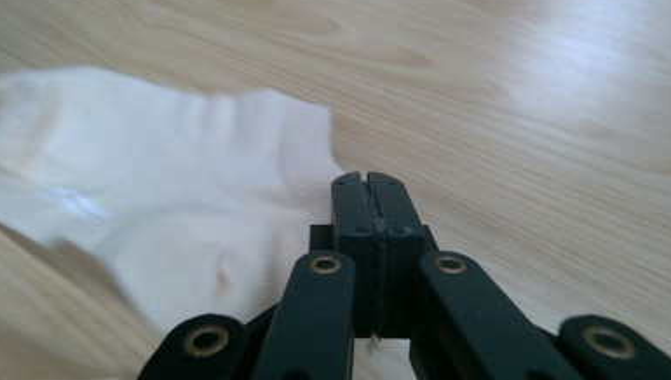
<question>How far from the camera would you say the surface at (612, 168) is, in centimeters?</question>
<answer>About 15.3cm from the camera.</answer>
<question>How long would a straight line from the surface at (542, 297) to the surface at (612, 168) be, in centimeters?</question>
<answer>That's roughly 6.5cm.</answer>
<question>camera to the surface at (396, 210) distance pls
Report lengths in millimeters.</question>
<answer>It's roughly 86mm from the lens.</answer>
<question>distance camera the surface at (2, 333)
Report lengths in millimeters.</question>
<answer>Its depth is about 127mm.</answer>
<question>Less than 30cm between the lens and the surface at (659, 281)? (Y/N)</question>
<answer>Y</answer>
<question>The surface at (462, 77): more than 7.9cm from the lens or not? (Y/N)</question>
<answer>Y</answer>
